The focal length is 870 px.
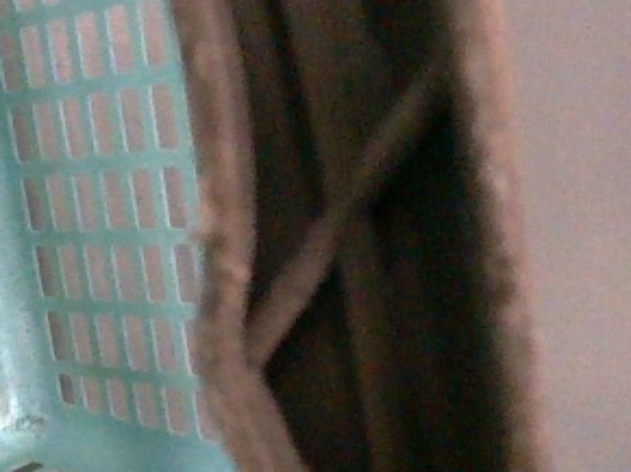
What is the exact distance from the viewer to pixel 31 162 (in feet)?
1.066

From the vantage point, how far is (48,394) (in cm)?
35.3

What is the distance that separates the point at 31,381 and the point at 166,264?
0.350 feet

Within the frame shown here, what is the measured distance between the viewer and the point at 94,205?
12.09 inches

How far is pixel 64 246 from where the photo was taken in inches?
12.75

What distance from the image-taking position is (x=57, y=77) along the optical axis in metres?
0.304

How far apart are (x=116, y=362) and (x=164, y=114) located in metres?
0.098

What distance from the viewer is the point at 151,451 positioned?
31.3 centimetres

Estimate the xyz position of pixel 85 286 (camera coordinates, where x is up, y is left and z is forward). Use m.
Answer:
(-0.019, 0.086, 0.319)

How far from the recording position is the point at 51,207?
1.060ft

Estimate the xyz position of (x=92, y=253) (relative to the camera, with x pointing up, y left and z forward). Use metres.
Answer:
(-0.007, 0.081, 0.314)

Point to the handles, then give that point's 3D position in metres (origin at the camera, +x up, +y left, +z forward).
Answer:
(38, 194), at (0.015, 0.105, 0.328)

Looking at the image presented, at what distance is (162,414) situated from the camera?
305 mm

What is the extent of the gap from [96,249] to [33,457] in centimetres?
10.0

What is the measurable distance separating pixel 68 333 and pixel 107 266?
0.137 feet
